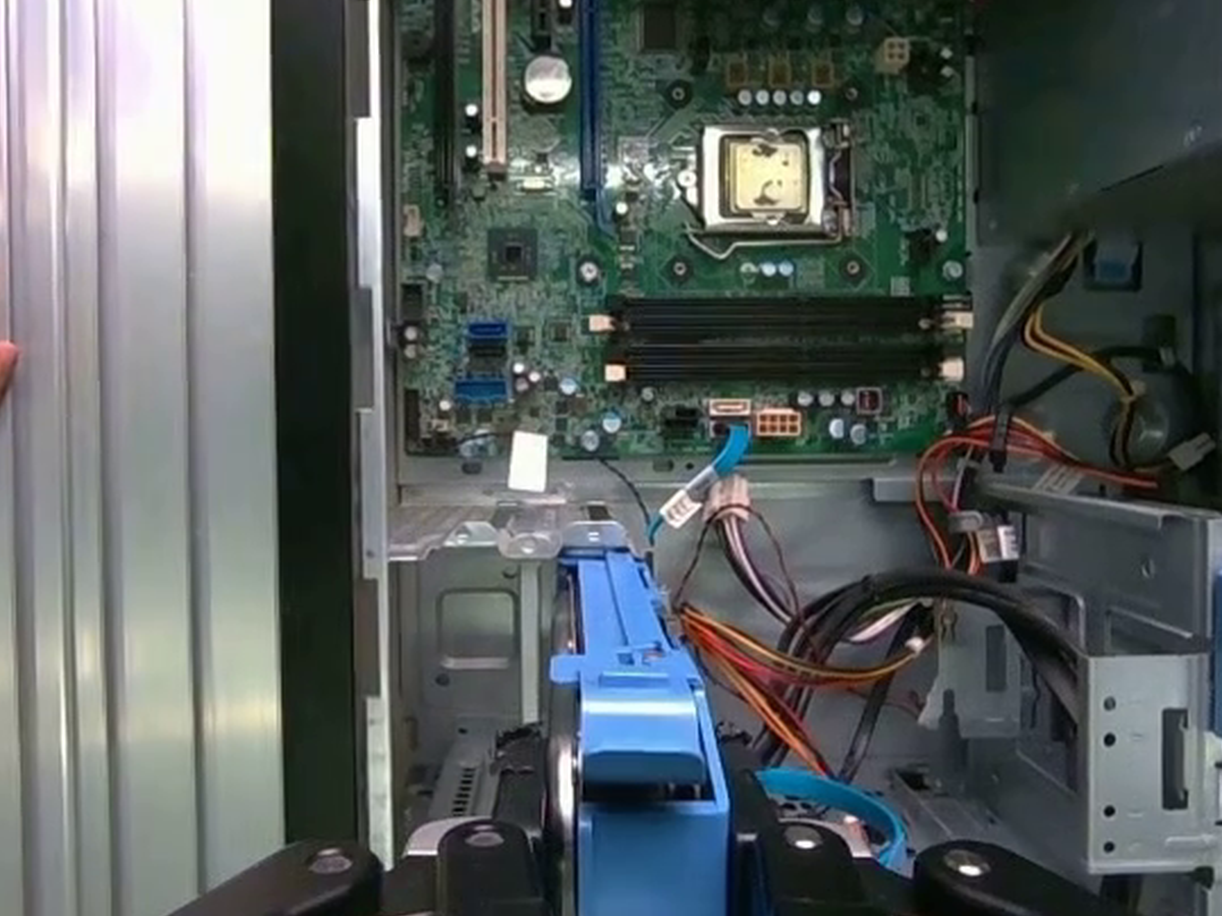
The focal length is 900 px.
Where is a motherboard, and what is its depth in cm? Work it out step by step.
Position in the image: (679, 214)
Opposite edges: (400, 173), (964, 173)
Span in the image = 964 − 400 = 564 px
Actual span ≈ 24.5 cm
Depth = focal length × actual span / span in the image = 900 × 24.5 / 564 = 39.1 cm
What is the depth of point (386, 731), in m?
0.239
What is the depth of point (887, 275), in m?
0.389
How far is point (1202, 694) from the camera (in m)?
0.246
